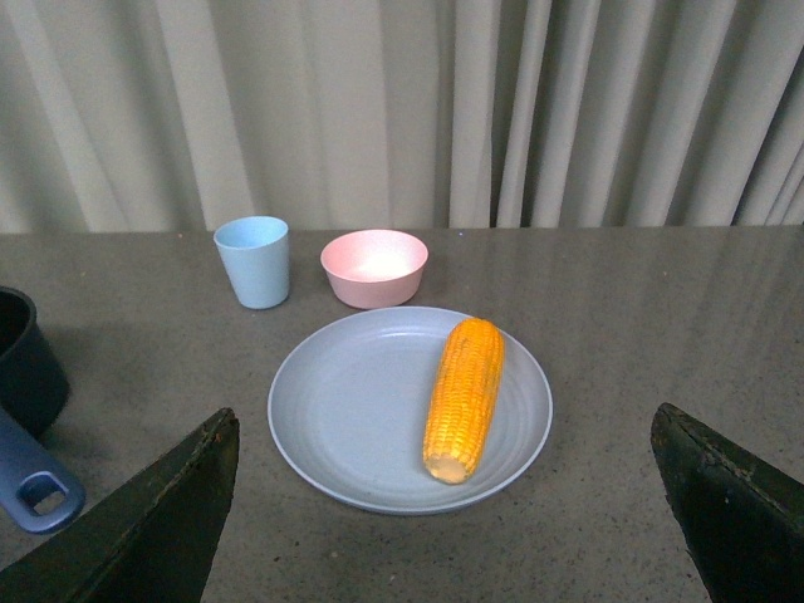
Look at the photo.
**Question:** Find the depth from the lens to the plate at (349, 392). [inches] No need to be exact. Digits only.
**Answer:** 17

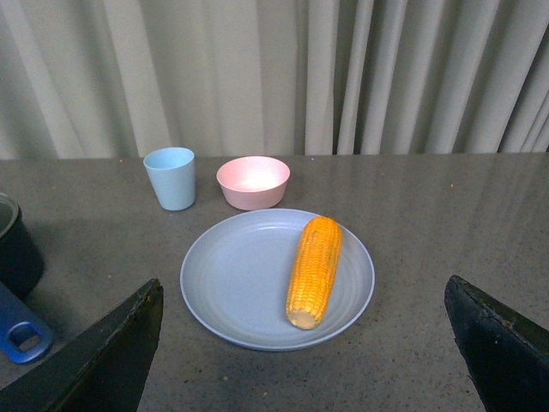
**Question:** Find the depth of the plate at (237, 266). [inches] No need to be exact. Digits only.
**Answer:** 17

